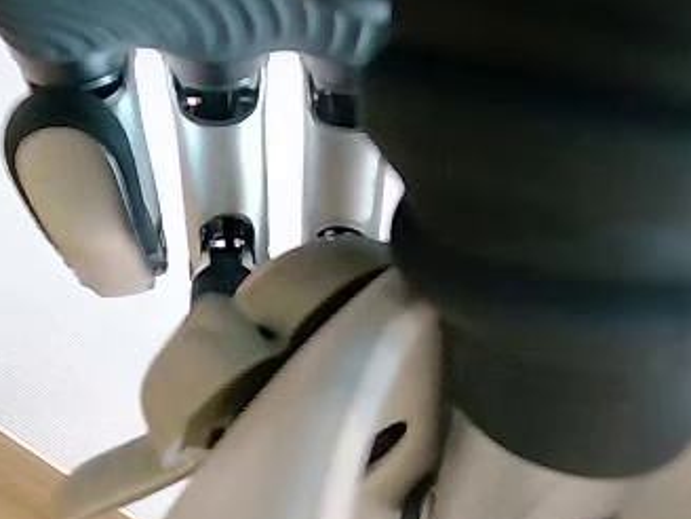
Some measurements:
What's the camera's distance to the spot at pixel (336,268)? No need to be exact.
79 millimeters.
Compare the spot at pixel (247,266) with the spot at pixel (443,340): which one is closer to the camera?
The spot at pixel (443,340).
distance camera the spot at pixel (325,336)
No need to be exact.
69 millimeters.
